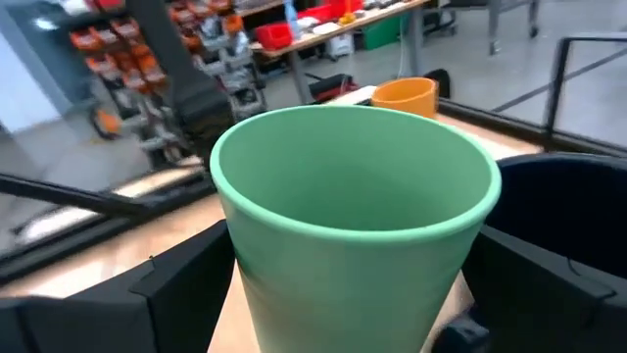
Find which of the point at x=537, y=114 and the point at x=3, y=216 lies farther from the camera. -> The point at x=3, y=216
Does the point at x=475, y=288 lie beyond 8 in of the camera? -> No
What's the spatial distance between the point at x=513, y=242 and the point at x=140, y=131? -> Roughly 85.0 in
